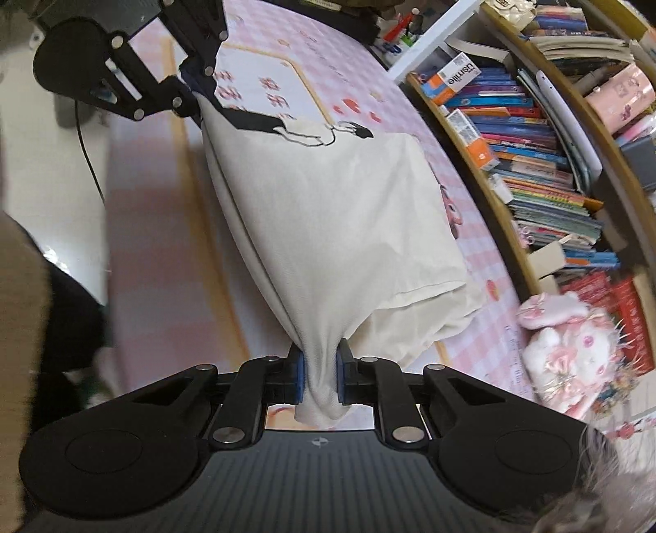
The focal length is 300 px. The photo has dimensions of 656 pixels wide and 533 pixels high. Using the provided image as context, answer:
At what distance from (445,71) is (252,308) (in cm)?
68.7

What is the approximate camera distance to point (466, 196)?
1.719 ft

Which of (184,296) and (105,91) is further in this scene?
(184,296)

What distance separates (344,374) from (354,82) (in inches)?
21.26

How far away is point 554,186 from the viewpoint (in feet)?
1.56

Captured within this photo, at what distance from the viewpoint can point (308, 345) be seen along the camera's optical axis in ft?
0.40

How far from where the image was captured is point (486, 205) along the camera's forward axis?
1.832 ft

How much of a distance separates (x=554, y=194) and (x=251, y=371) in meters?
0.68

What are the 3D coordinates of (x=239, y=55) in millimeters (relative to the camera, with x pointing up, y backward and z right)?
(283, -315, -101)

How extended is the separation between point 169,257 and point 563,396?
57.1 centimetres

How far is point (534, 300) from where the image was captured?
0.44 m

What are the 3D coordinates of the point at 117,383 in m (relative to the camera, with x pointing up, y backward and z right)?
(-0.057, -0.124, -0.102)

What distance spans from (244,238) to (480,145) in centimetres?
60.8

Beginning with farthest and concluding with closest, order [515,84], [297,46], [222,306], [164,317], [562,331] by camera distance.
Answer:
1. [515,84]
2. [297,46]
3. [562,331]
4. [222,306]
5. [164,317]

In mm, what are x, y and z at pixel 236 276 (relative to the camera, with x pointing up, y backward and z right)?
(-3, -192, -51)

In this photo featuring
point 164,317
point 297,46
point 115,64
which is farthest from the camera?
point 297,46

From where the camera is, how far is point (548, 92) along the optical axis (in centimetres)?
36.8

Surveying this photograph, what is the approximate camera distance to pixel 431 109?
602mm

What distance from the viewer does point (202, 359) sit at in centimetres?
15.8

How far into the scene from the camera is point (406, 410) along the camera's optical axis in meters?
0.07

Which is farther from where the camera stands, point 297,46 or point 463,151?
point 463,151

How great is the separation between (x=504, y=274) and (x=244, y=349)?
0.50 metres

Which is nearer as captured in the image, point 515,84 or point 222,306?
point 222,306
